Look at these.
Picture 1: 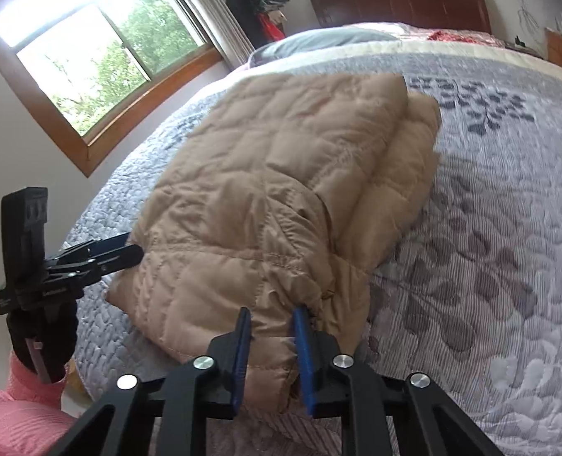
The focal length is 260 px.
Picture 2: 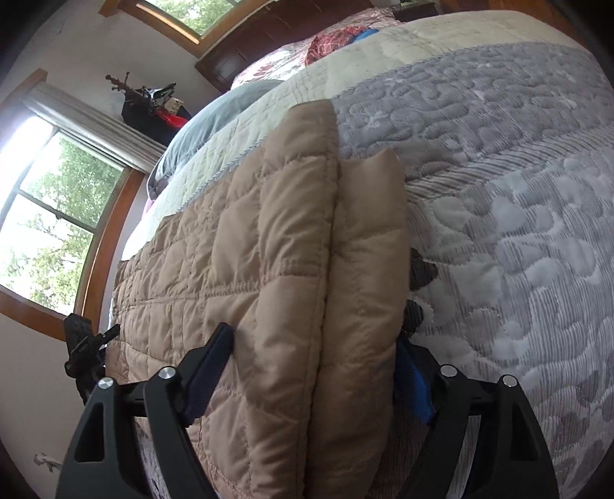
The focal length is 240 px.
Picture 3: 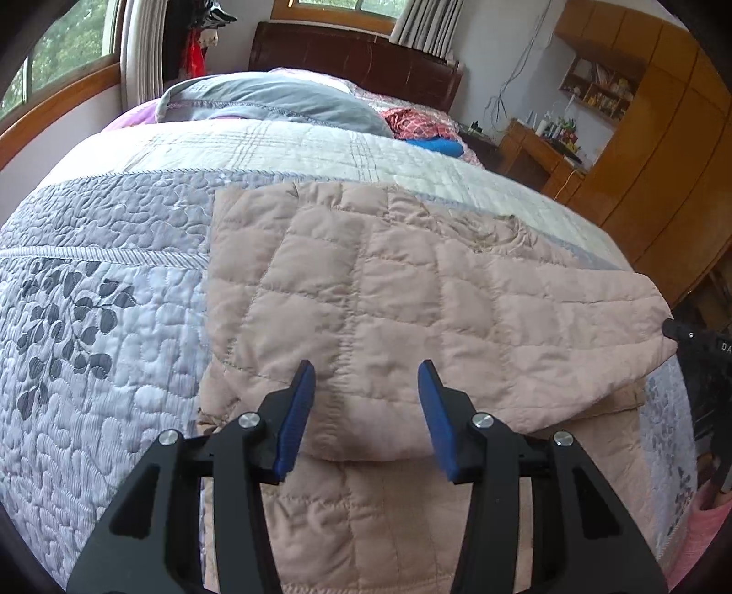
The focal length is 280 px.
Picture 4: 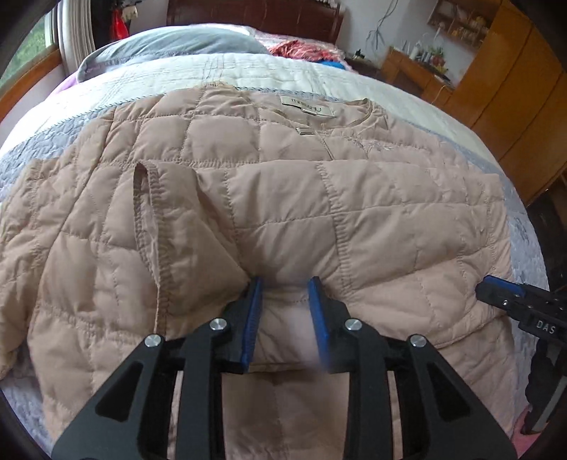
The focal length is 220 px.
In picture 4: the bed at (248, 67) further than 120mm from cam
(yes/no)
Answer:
yes
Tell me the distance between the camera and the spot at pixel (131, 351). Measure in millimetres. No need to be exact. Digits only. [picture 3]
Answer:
139
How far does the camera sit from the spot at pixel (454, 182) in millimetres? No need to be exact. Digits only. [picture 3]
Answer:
409
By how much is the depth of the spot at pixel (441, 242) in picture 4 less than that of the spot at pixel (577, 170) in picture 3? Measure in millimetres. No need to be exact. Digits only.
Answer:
1388
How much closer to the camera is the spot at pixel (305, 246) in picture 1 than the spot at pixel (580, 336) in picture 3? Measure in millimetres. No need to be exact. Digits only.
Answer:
70
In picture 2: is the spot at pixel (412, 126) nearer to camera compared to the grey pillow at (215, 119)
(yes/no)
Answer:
yes
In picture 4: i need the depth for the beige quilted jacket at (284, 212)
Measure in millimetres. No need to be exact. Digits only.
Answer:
116
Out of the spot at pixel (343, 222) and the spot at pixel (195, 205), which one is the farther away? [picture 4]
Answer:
spot at pixel (343, 222)
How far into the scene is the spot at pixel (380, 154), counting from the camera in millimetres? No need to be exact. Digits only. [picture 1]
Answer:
135
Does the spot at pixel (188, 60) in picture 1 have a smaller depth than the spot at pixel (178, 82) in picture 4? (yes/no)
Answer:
no
